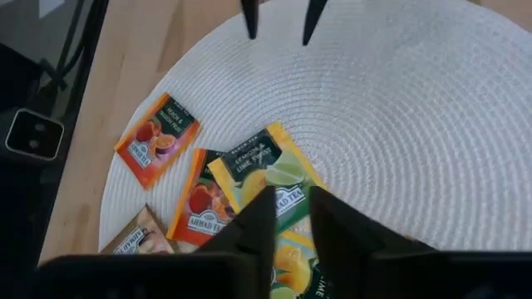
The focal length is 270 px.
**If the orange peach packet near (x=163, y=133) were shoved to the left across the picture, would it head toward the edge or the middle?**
the edge

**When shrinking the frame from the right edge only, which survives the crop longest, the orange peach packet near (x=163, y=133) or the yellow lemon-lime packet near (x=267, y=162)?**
the orange peach packet

